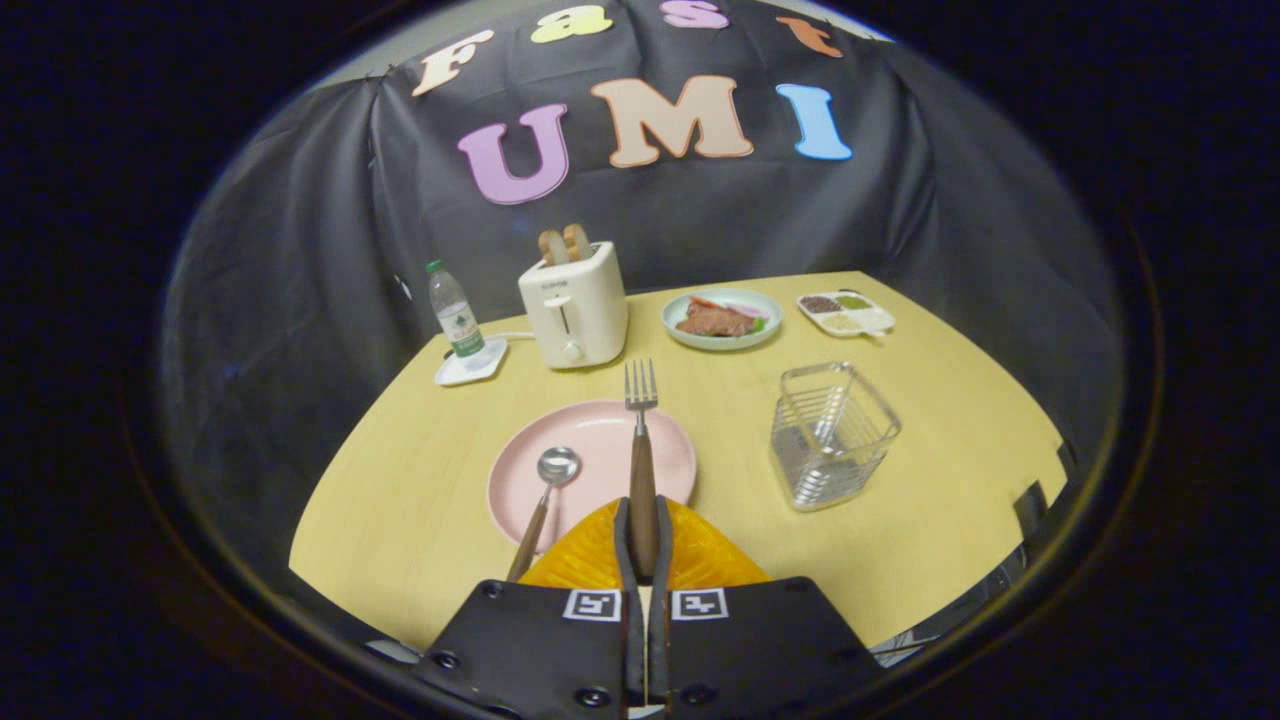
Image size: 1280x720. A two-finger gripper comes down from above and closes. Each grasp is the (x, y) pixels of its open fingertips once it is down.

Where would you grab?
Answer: [[774, 407], [866, 399]]

